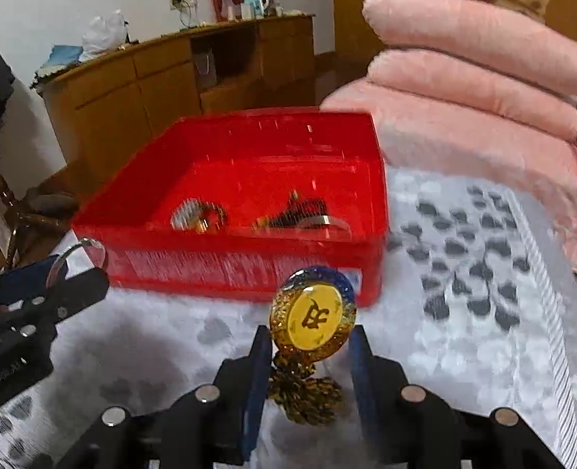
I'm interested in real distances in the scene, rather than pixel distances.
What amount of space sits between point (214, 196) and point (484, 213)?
0.974 feet

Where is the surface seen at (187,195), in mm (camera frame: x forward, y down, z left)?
(361, -48, 119)

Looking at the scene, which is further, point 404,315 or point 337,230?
point 337,230

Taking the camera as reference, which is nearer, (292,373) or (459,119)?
(292,373)

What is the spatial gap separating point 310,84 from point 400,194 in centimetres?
246.8

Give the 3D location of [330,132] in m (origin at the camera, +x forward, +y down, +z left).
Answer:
(0.362, -0.122, -0.048)

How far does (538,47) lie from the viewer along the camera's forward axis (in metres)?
0.475

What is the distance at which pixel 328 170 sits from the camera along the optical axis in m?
0.369

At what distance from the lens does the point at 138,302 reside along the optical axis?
9.32 inches

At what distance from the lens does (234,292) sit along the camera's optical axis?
0.222 meters

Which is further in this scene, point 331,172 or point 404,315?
point 331,172

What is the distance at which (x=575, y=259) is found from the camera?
491 millimetres

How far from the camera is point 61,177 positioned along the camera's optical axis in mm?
1510

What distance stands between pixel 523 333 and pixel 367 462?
14.8cm

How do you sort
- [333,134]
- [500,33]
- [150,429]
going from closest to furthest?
[150,429] < [333,134] < [500,33]

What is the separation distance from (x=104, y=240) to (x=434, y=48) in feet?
2.778

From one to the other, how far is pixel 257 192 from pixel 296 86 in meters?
2.375

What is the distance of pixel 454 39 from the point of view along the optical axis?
59.9cm

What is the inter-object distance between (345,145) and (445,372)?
0.281 m

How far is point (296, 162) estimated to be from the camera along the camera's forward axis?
38.9cm

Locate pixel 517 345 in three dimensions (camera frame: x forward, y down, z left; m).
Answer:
(0.170, 0.076, -0.162)

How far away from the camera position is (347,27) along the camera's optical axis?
10.474 feet

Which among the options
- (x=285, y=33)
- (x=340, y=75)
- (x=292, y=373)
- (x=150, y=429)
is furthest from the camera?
(x=340, y=75)
